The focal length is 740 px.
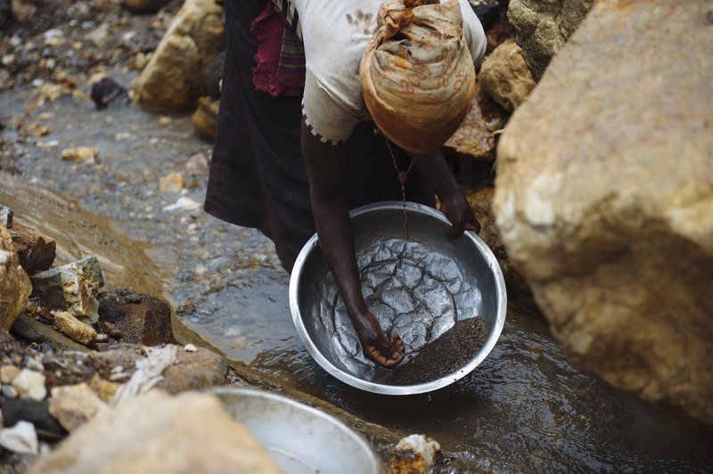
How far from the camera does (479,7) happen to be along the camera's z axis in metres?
4.02

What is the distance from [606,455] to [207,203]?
2174 mm

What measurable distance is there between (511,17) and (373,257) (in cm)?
121

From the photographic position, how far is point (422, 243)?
3.35 meters

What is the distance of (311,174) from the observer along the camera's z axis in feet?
8.89

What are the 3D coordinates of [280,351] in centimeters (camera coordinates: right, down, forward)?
(-38, 57, 366)

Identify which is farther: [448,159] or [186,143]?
[186,143]

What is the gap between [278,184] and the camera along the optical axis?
11.1 ft

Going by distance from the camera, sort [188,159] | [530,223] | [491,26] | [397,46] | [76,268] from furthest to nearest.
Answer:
[188,159], [491,26], [76,268], [397,46], [530,223]

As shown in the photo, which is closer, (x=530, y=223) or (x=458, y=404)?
(x=530, y=223)

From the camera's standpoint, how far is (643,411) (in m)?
2.89

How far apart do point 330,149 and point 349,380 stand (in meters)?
0.91

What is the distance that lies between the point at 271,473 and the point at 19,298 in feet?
5.10

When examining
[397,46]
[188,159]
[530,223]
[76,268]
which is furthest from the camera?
[188,159]

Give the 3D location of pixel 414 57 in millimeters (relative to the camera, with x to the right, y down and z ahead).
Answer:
(167, -515, 2121)

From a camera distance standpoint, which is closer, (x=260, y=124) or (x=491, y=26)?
(x=260, y=124)

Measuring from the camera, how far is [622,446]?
277cm

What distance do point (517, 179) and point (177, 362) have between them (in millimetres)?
1156

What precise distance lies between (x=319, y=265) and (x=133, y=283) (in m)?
1.21

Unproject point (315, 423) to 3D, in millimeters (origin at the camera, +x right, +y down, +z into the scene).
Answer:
(-106, 478, 1893)

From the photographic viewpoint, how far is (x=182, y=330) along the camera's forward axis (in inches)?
145

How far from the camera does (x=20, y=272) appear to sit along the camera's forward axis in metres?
2.57

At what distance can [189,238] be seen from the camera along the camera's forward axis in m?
4.55
